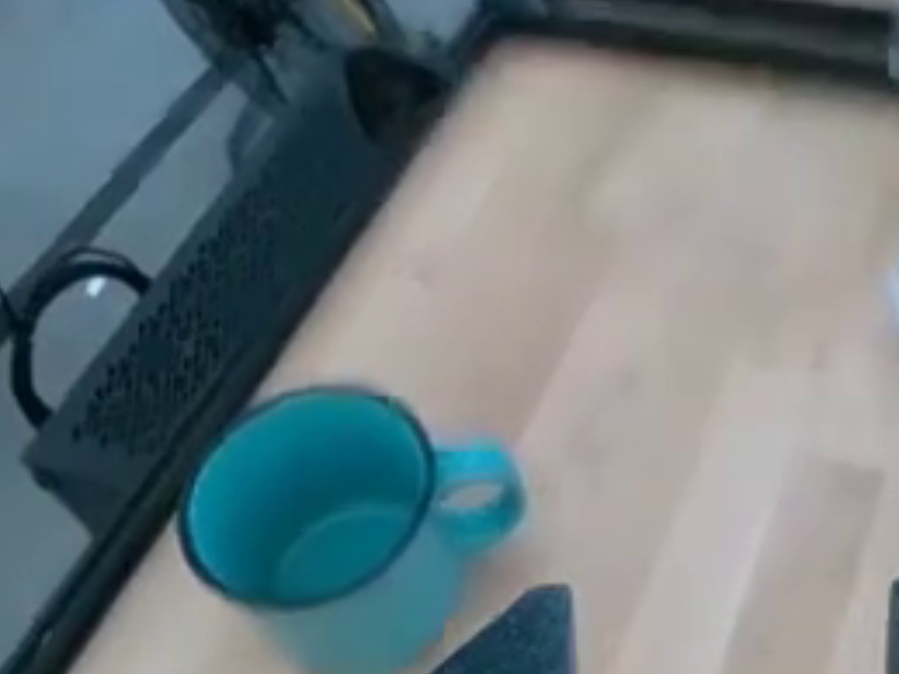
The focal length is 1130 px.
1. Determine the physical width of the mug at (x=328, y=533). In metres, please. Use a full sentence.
Side to side, the width of the mug at (x=328, y=533) is about 0.129 metres.
